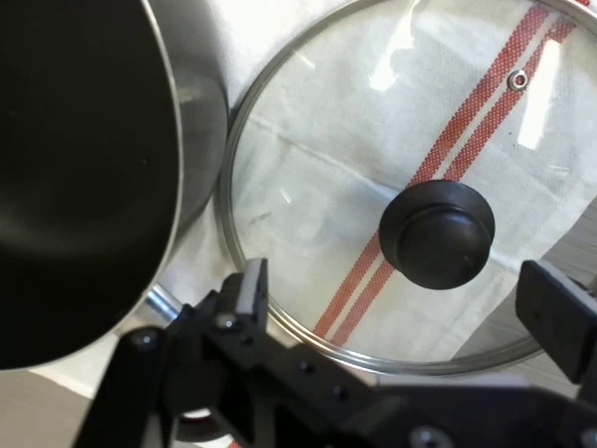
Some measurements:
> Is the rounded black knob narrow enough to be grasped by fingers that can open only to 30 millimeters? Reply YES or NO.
NO
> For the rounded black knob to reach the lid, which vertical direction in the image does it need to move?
up
